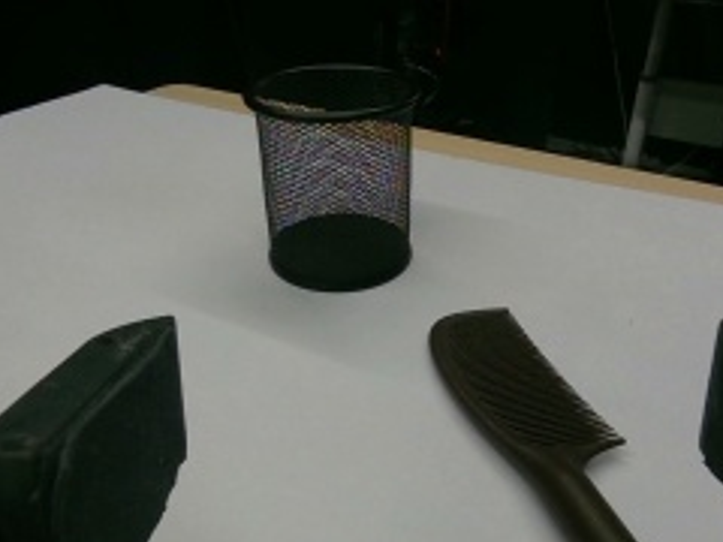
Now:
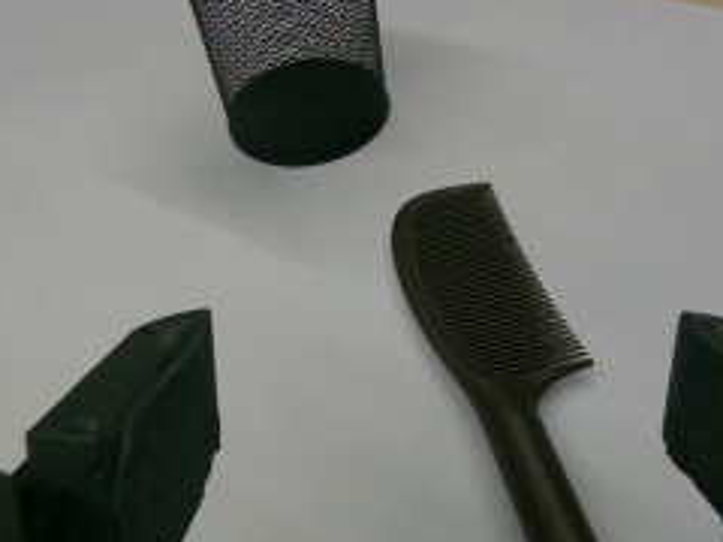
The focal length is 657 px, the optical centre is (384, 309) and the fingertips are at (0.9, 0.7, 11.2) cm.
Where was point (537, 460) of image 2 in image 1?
[594, 511]
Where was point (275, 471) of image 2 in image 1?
[339, 534]
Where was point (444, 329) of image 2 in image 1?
[489, 411]
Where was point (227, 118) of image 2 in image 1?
[270, 252]
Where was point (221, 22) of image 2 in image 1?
[282, 166]
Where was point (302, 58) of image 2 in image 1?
[341, 211]
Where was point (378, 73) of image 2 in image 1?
[403, 227]
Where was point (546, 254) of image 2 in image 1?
[566, 363]
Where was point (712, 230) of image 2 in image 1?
[701, 347]
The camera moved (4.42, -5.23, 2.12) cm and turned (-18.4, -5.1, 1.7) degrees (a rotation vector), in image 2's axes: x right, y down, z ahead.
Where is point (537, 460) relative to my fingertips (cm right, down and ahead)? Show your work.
Match in image 1: (594, 511)
Lens distortion: small
Without the rotation = (594, 511) rotated by (18.4, 5.1, -1.7) degrees = (653, 290)
Disparity in y = 290 − 460 = -170 px
Pixels from centre = 290 − 309 = -19 px
Depth = (focal length × move down − pixels from centre × move ahead) ÷ disparity = (657 × (-5.23) − (-19) × 2.12) ÷ (-170) = (-3436.11 − (-40.28)) ÷ (-170) = -3395.83 ÷ (-170) = 20.0 cm
Right of the camera = (x − centre x) × depth ÷ focal length = (537 − 384) × 20.0 ÷ 657 = 4.7 cm
Down from the camera = (y − centre y) × depth ÷ focal length = (460 − 309) × 20.0 ÷ 657 = 4.6 cm
From the fingertips = (right, down, depth) − fingertips = (4.7, 4.6, 20.0) − (0.9, 0.7, 11.2) = (3.8, 3.9, 8.8) cm
Is that point where the fingertips would close? no
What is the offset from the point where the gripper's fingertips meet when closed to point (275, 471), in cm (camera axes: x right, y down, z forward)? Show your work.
Match in image 1: (339, 534)
Lens distortion: small
Without the rotation = (339, 534) rotated by (18.4, 5.1, -1.7) degrees = (402, 315)
Disparity in y = 315 − 471 = -156 px
Pixels from centre = 315 − 309 = 6 px
Depth = (focal length × move down − pixels from centre × move ahead) ÷ disparity = (657 × (-5.23) − 6 × 2.12) ÷ (-156) = (-3436.11 − 12.72) ÷ (-156) = -3448.83 ÷ (-156) = 22.1 cm
Right of the camera = (x − centre x) × depth ÷ focal length = (275 − 384) × 22.1 ÷ 657 = -3.7 cm
Down from the camera = (y − centre y) × depth ÷ focal length = (471 − 309) × 22.1 ÷ 657 = 5.4 cm
From the fingertips = (right, down, depth) − fingertips = (-3.7, 5.4, 22.1) − (0.9, 0.7, 11.2) = (-4.6, 4.7, 10.9) cm
Is that point where the fingertips would close? no
